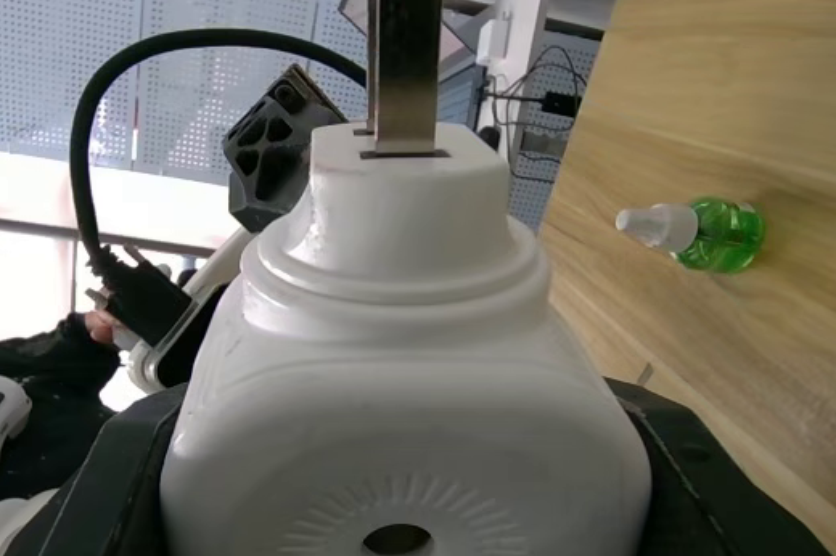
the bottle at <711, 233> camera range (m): 0.39
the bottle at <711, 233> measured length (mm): 94
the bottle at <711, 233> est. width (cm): 4
